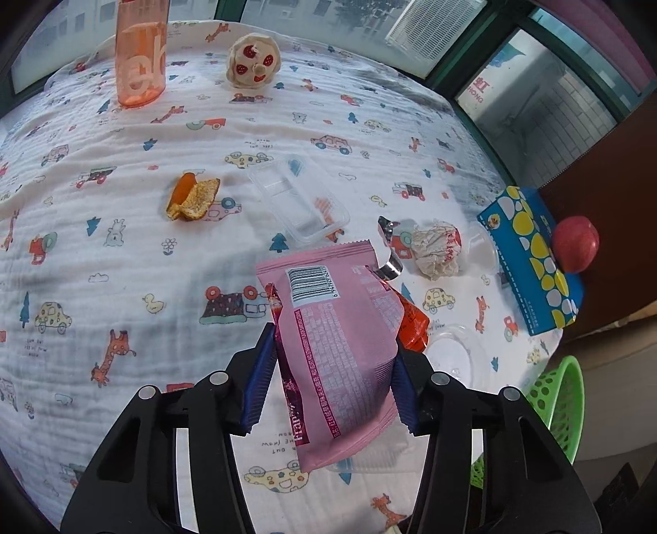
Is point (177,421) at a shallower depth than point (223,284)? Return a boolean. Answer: True
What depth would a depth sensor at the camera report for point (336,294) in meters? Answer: 0.120m.
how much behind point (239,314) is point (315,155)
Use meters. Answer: 0.097m.
